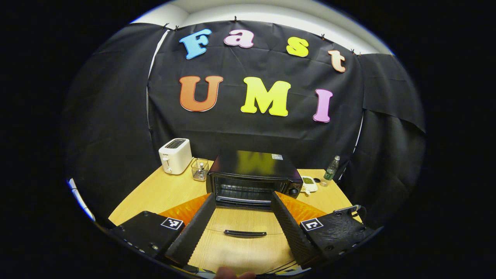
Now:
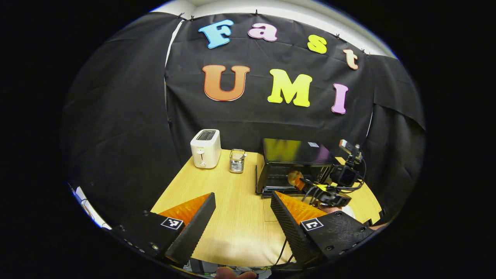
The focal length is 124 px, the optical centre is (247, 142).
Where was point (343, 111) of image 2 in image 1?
[327, 119]
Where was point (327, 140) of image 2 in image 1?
[308, 151]
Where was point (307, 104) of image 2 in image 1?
[284, 113]
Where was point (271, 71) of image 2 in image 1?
[245, 79]
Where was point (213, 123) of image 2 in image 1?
[187, 133]
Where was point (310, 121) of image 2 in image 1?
[289, 131]
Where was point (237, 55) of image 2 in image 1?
[212, 64]
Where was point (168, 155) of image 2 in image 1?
[149, 161]
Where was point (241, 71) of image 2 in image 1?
[214, 82]
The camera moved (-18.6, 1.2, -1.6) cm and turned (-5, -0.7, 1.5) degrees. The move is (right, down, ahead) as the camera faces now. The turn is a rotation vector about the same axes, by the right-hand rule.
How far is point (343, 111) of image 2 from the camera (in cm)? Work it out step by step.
Match in image 1: (327, 119)
Lens distortion: too large to triangulate
Depth by eye ≈ 76.7 cm
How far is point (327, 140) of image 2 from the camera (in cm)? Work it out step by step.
Match in image 1: (308, 151)
Lens distortion: too large to triangulate
Depth by eye ≈ 87.8 cm
